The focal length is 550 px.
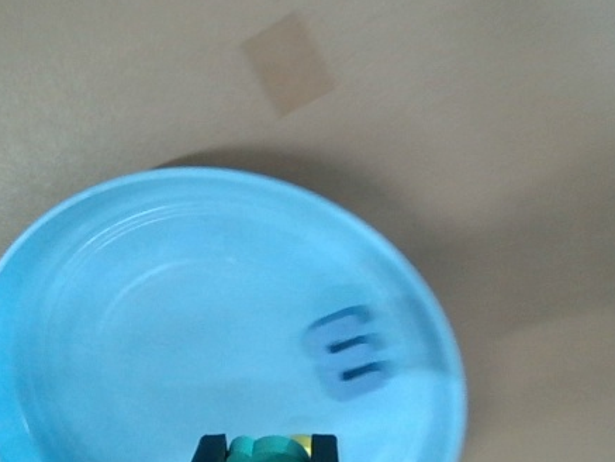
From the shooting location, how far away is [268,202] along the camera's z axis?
199 mm

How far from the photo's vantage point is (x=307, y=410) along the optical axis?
0.231 metres

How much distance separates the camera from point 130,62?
203 mm

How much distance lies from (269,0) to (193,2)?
27 mm

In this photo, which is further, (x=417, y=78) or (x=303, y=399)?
(x=303, y=399)

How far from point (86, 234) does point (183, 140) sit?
0.052 metres

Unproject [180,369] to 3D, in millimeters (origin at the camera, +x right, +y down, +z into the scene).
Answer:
(-54, 60, 231)

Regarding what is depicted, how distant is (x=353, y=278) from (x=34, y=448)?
15.9cm

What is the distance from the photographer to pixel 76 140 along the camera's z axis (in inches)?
8.36

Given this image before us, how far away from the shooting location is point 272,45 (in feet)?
0.652

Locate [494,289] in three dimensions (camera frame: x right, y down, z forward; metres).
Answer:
(0.075, 0.024, 0.218)

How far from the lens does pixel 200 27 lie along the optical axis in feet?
0.652

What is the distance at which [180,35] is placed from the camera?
7.86 inches

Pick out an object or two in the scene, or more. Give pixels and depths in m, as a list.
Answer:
- blue plate [130,309]: 0.224 m

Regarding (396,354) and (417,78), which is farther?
(396,354)

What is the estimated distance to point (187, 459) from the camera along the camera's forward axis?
242mm

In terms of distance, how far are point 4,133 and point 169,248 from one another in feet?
0.258
